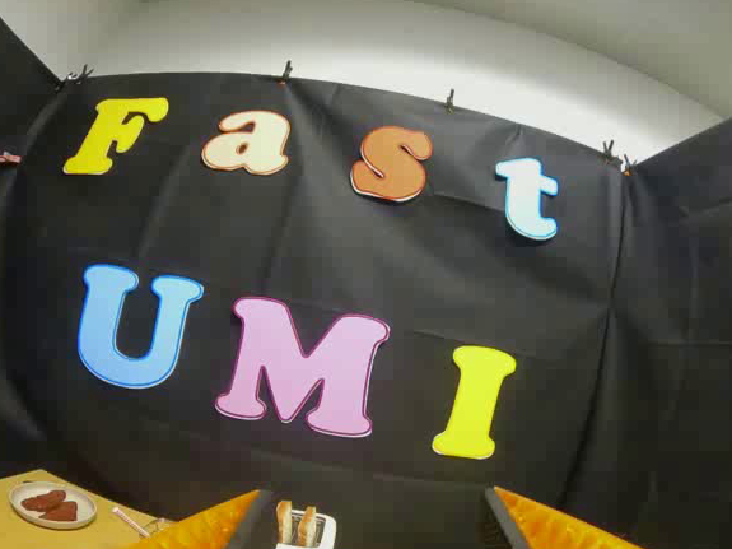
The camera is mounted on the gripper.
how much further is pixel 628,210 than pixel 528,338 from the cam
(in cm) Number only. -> 15.9
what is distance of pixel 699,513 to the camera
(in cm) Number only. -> 50.1
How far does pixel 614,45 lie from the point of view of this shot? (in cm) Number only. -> 152.6
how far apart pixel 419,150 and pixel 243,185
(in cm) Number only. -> 47.7
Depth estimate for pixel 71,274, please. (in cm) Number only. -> 91.7
